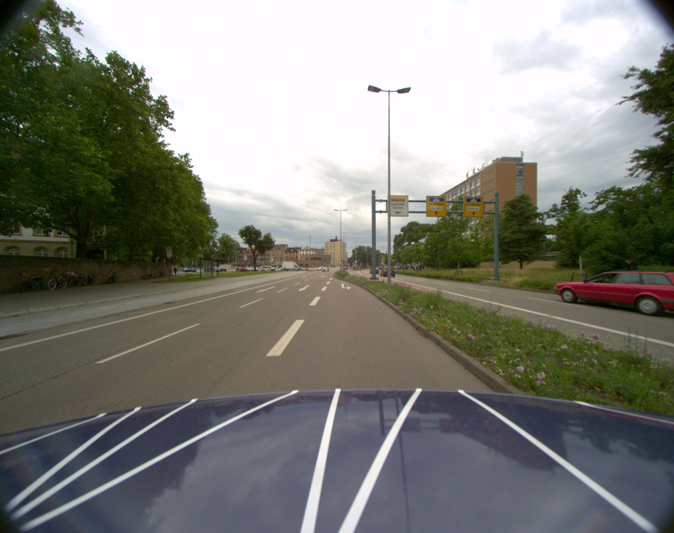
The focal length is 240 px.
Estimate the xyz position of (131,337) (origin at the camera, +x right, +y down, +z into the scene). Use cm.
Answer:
(-548, 190, 641)

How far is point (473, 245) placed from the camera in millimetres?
49049

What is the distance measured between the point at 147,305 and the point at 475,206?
78.1ft

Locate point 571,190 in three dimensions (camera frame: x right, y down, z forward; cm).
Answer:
(3107, -1000, 3158)

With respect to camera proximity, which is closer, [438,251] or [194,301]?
[194,301]

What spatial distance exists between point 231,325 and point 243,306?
389 centimetres

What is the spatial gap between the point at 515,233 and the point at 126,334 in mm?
44364

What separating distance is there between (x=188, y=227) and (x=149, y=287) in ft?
28.0

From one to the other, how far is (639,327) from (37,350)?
15422mm

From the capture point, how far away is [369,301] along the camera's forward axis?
37.3 feet

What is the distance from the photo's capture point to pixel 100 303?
39.6ft

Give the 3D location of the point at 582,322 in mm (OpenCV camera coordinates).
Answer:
(7364, 1660, 7101)

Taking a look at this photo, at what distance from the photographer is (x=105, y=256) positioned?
44.7 m

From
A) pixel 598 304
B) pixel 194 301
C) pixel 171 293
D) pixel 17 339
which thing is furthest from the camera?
pixel 171 293

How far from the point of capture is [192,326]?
747cm

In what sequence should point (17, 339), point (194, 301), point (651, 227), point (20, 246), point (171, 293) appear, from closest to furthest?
1. point (17, 339)
2. point (194, 301)
3. point (171, 293)
4. point (651, 227)
5. point (20, 246)

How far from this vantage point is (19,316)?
29.7 ft

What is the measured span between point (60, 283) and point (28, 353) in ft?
53.8

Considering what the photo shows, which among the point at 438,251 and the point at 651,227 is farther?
the point at 438,251

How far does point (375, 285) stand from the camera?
16.0 m

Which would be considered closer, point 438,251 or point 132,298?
point 132,298

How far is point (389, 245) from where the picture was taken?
14.6 metres

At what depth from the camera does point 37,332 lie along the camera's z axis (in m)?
7.44
